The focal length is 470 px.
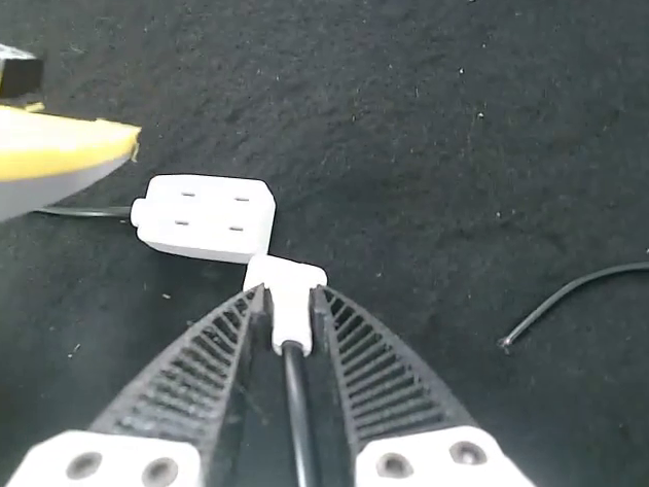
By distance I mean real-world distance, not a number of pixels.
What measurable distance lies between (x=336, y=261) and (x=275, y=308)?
0.212 feet

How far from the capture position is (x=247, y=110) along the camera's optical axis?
20.8 centimetres

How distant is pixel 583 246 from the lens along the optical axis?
18.5 centimetres

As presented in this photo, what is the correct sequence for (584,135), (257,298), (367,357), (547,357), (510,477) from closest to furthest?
(510,477)
(367,357)
(257,298)
(547,357)
(584,135)

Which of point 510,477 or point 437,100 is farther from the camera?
point 437,100

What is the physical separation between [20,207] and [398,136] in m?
0.143

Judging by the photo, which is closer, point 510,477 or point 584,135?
point 510,477

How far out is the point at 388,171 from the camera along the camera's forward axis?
0.197 metres

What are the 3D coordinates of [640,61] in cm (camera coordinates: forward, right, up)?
(20.4, 13.7, 7.9)

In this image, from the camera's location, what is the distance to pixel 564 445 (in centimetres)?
16.7

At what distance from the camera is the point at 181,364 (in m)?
0.095

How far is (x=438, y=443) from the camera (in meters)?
0.077

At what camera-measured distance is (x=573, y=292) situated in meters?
0.181

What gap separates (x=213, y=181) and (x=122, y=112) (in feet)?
0.223

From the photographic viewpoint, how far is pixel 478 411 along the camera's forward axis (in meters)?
0.172

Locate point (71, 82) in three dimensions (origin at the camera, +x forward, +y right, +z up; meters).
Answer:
(0.217, -0.119, 0.075)

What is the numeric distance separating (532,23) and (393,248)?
0.123 metres

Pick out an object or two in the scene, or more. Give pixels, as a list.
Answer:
- white plug (287,274)
